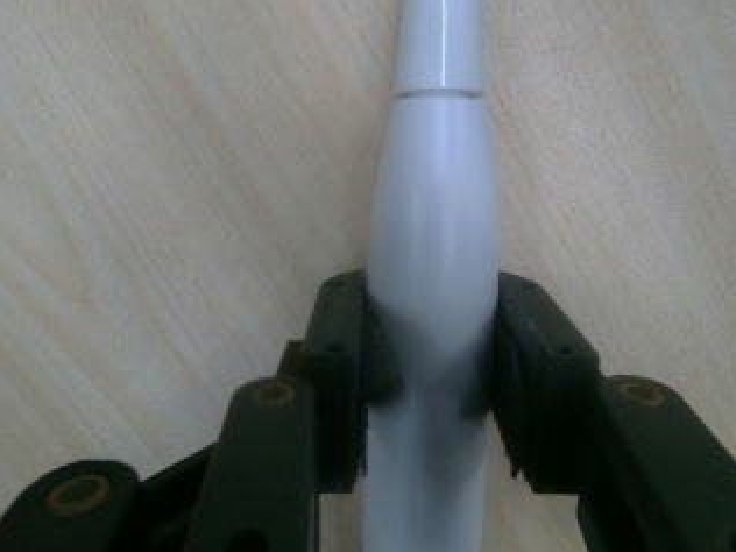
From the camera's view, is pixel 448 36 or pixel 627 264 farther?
pixel 627 264

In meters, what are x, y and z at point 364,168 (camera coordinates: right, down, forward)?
(-0.001, -0.022, 0.105)

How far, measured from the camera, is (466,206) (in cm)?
7.9

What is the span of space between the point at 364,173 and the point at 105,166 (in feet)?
0.178

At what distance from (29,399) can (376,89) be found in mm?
108

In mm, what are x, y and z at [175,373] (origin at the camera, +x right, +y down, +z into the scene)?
(-44, 23, 118)

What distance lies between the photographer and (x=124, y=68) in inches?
4.02

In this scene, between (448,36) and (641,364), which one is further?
(641,364)

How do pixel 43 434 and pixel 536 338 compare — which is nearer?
pixel 536 338

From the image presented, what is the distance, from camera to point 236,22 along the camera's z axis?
0.099 m

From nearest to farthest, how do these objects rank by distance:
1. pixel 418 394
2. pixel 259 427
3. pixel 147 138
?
pixel 259 427 < pixel 418 394 < pixel 147 138

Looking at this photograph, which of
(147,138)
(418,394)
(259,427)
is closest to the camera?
(259,427)

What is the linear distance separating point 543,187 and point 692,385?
0.057 m

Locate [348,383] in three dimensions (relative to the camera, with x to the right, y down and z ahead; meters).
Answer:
(-0.003, 0.015, 0.071)

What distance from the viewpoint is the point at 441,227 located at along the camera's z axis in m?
0.079

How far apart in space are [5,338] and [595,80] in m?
0.140

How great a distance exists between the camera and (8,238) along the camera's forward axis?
112 mm

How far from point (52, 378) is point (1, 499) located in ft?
0.127

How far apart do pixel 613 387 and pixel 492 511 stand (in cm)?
6.9

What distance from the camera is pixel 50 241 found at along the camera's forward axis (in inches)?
4.39

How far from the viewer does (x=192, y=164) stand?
10.6 cm

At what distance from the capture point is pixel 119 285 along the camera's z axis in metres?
0.113

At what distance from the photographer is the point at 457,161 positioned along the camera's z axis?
78mm
